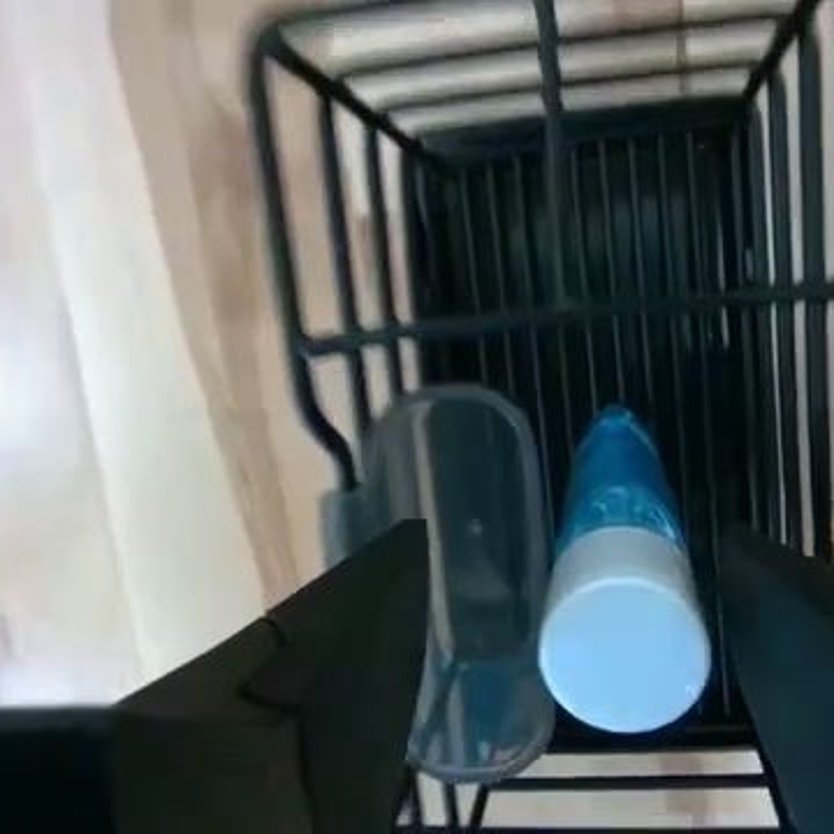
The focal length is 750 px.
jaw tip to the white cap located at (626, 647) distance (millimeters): 16
